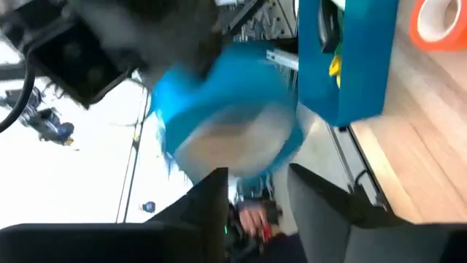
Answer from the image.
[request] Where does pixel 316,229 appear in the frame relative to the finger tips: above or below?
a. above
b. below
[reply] b
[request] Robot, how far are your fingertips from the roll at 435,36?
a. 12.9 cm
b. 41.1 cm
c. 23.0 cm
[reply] c
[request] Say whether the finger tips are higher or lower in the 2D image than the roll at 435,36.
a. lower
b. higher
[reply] a
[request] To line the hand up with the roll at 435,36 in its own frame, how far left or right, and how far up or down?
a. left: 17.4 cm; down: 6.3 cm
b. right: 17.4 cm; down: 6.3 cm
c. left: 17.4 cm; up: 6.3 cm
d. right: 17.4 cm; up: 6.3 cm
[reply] d
